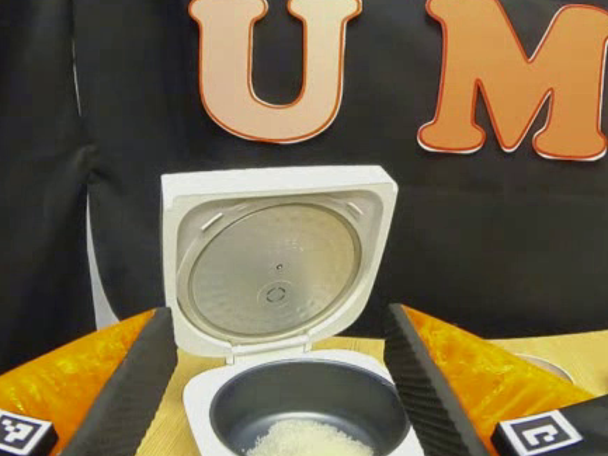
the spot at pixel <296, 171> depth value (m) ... 0.414
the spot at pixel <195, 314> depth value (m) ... 0.446
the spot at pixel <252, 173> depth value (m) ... 0.397
